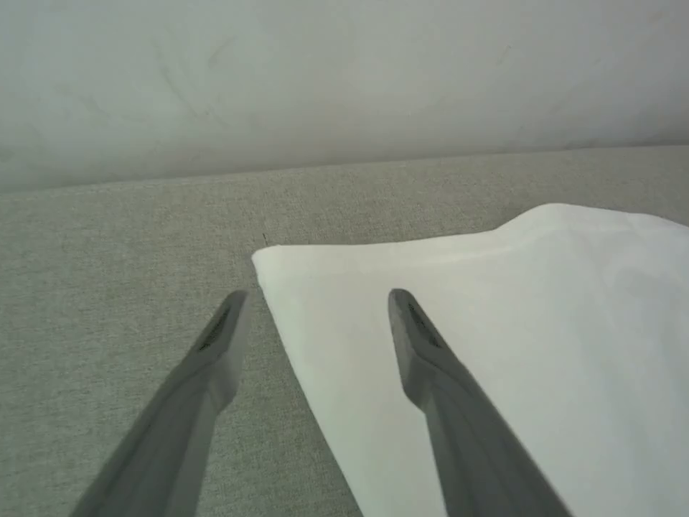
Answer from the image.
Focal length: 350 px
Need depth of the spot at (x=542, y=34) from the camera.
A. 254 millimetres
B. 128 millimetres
A. 254 millimetres
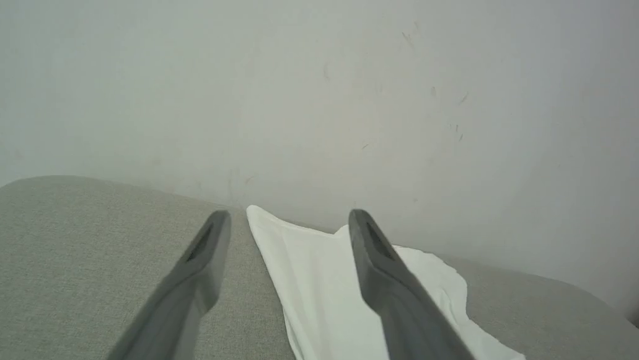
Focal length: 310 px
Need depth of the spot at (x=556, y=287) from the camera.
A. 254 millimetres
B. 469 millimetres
B. 469 millimetres
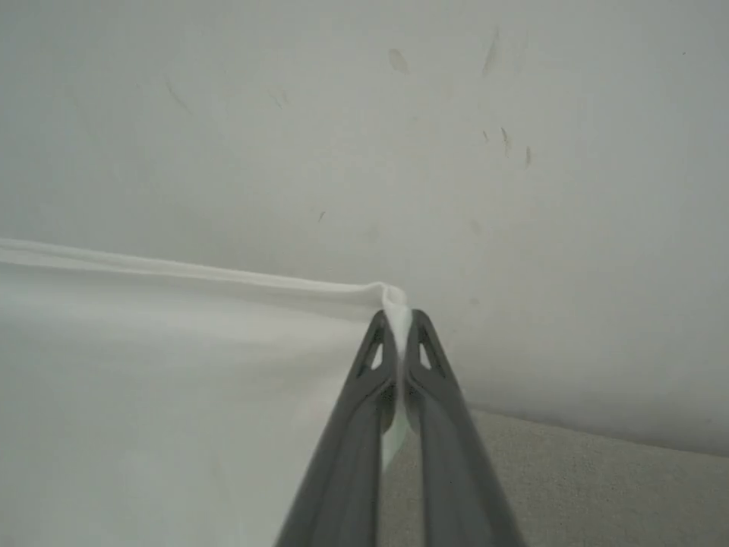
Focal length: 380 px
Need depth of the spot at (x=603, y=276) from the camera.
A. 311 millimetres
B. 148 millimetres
A. 311 millimetres
